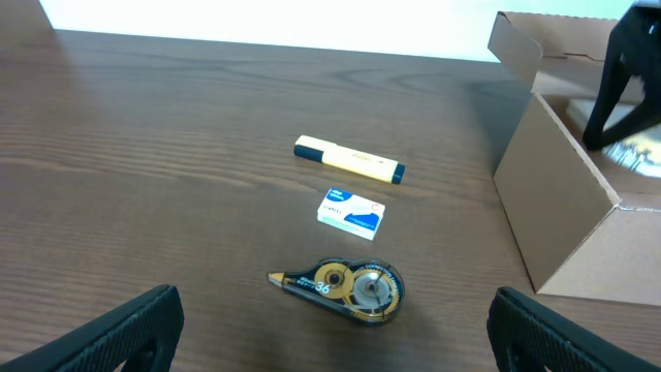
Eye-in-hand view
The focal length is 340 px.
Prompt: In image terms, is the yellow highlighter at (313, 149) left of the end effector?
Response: Yes

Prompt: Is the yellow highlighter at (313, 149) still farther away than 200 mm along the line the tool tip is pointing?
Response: Yes

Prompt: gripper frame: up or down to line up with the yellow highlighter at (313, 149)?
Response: Down

